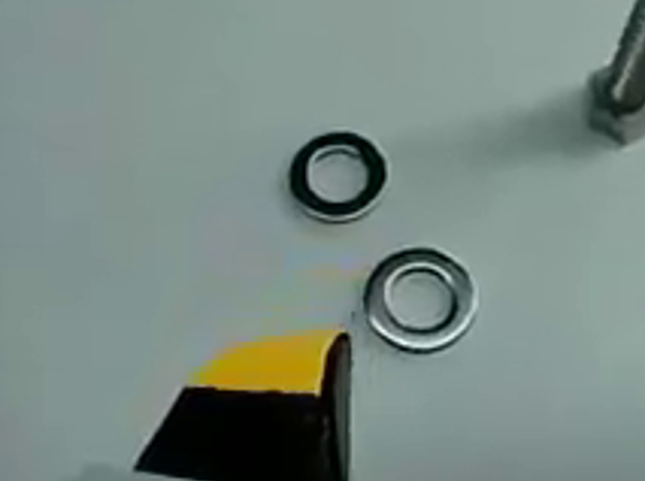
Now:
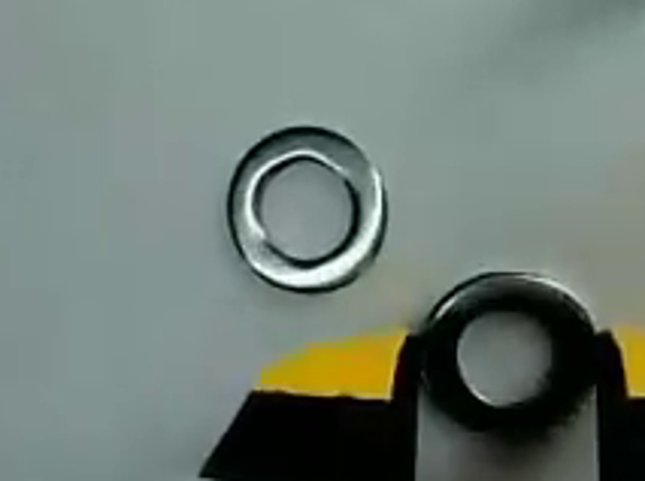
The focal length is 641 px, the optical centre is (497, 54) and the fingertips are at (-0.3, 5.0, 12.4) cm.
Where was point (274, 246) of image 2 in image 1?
[316, 193]
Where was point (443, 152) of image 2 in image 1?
[426, 181]
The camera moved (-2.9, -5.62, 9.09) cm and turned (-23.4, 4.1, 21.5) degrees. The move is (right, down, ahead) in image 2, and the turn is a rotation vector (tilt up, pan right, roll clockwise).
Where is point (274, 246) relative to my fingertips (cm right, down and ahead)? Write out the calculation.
Match in image 1: (316, 193)
Lens distortion: significant, but it mostly cancels in the depth
Without the rotation = (316, 193) rotated by (23.4, -4.1, -21.5) degrees = (286, -1)
Parallax in y = -1 - 246 = -247 px
Pixels from centre = -1 - 54 = -55 px
Depth = (focal length * move down - pixels from centre * move ahead) / parallax = (641 * (-5.62) - (-55) * 9.09) / (-247) = (-3602.42 - (-499.95)) / (-247) = -3102.47 / (-247) = 12.6 cm
Right of the camera ~ -4.8 cm
Down from the camera ~ 4.1 cm
From the fingertips = (right, down, depth) - fingertips = (-4.8, 4.1, 12.6) - (-0.3, 5.0, 12.4) = (-4.5, -0.9, 0.2) cm
Would closing now pinch that exact spot? maybe
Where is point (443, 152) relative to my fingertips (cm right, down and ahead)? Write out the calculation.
Match in image 1: (426, 181)
Lens distortion: small
Without the rotation = (426, 181) rotated by (23.4, -4.1, -21.5) degrees = (383, -52)
Parallax in y = -52 - 152 = -204 px
Pixels from centre = -52 - 54 = -106 px
Depth = (focal length * move down - pixels from centre * move ahead) / parallax = (641 * (-5.62) - (-106) * 9.09) / (-204) = (-3602.42 - (-963.54)) / (-204) = -2638.88 / (-204) = 12.9 cm
Right of the camera = (x - centre x) * depth / focal length = (443 - 497) * 12.9 / 641 = -1.1 cm
Down from the camera = (y - centre y) * depth / focal length = (152 - 54) * 12.9 / 641 = 2.0 cm
From the fingertips = (right, down, depth) - fingertips = (-1.1, 2.0, 12.9) - (-0.3, 5.0, 12.4) = (-0.8, -3.0, 0.5) cm
Would closing now pinch that exact spot? no
